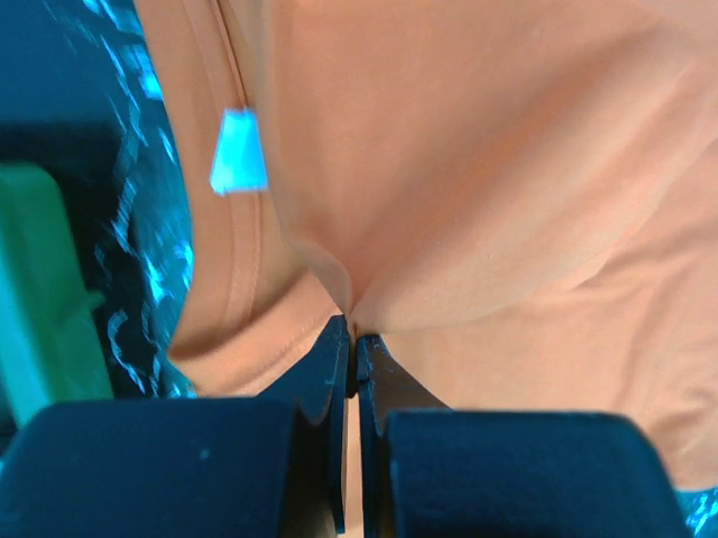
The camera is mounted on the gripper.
Q: Roughly how far is point column 440, row 262 from point column 444, row 383 in the actual scene? Use mm. Digits only.
A: 78
Q: Estimate, in the real 3D scene, the distance from point column 70, row 191 to point column 436, row 202. Use mm. Digits only.
A: 145
Q: I want to know how far point column 135, row 107 is from point column 578, row 355. Use mm. Digits only.
A: 232
